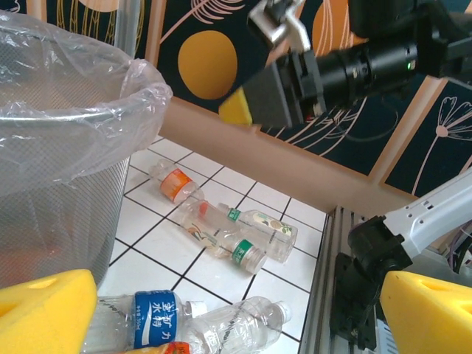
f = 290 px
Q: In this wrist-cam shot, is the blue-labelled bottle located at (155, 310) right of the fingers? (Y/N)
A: N
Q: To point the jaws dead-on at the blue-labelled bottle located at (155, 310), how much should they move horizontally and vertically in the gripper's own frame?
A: left by 9 cm, down by 21 cm
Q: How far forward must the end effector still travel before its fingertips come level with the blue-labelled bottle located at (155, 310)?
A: around 16 cm
